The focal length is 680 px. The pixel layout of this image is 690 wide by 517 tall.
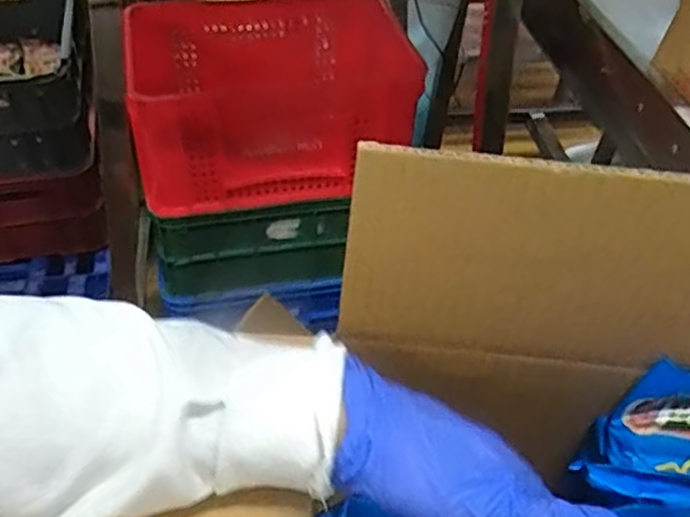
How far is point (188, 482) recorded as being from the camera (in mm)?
280

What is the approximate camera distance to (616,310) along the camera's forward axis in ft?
1.16

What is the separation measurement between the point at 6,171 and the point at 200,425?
1.42 metres

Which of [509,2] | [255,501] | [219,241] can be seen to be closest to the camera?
[255,501]

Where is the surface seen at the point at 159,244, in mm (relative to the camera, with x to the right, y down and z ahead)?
(-370, -29, 1347)

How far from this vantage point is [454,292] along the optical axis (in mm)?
354

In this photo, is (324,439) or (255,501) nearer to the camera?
(324,439)

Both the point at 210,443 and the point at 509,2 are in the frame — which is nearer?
the point at 210,443

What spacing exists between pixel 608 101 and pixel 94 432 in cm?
97.6

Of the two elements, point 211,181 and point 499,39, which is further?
point 211,181

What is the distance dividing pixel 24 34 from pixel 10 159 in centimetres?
40.8

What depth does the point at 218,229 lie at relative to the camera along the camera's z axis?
4.400 feet

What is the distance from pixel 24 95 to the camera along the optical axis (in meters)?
1.35

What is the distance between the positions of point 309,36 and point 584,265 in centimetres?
124.0

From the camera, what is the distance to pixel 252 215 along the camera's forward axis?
4.346ft

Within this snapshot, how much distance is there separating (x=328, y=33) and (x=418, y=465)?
133.8cm

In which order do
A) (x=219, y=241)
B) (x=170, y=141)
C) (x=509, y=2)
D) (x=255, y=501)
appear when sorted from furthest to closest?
(x=219, y=241) > (x=170, y=141) > (x=509, y=2) > (x=255, y=501)

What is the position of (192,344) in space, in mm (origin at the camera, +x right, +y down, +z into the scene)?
(-62, 35, 273)

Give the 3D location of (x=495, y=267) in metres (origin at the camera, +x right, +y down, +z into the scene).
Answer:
(0.074, 0.005, 0.340)

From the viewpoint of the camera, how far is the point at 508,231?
32.3 centimetres

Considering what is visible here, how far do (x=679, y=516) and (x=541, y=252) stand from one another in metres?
0.14

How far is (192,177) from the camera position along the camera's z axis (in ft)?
3.97

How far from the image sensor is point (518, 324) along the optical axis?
1.201ft
